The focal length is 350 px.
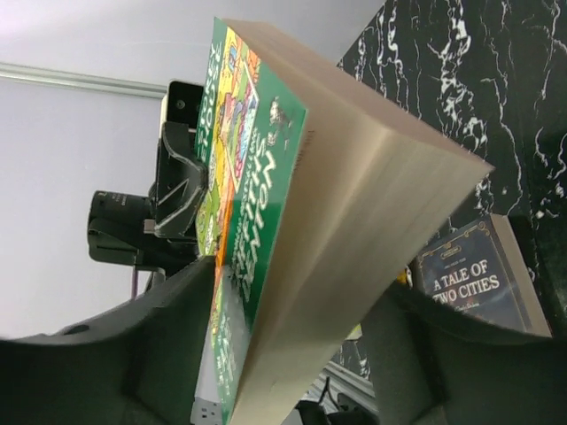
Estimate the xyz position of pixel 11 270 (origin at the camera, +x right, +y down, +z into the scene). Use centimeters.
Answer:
(-62.0, 12.2, 77.0)

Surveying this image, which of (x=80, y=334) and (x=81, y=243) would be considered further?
(x=81, y=243)

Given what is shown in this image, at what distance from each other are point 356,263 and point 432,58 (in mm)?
541

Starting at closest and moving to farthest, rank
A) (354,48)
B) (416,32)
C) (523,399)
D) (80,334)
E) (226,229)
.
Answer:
(523,399)
(80,334)
(226,229)
(416,32)
(354,48)

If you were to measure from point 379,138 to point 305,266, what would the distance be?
1.36 inches

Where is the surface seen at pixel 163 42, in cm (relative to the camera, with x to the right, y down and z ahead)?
(-26.5, -37.4, 73.9)

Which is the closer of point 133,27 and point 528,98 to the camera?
point 528,98

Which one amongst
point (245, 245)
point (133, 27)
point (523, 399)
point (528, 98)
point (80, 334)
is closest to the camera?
point (523, 399)

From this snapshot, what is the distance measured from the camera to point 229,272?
138 millimetres

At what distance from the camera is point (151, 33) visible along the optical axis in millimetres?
709

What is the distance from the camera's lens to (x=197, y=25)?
2.267ft

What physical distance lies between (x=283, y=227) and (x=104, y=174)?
0.905 m

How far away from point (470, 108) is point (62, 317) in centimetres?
90.7

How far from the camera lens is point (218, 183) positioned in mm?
173

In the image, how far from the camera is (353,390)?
699mm

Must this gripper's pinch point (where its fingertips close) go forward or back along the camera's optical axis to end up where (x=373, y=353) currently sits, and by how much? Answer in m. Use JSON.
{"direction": "back", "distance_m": 0.043}

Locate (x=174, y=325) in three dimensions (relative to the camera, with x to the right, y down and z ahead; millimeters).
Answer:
(-29, 28, 88)

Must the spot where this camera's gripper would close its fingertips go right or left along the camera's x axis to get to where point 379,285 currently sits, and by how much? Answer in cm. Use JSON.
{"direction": "right", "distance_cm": 2.5}

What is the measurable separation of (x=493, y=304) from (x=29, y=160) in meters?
0.970

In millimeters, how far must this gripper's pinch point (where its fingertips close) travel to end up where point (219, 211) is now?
41

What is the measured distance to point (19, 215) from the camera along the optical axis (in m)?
0.791

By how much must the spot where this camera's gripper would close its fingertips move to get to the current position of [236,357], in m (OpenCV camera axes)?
(-0.015, 0.029, -0.031)

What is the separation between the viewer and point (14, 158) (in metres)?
0.803

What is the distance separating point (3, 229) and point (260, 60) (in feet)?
3.024

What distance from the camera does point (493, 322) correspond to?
0.371m

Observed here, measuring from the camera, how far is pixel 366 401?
25.56 inches
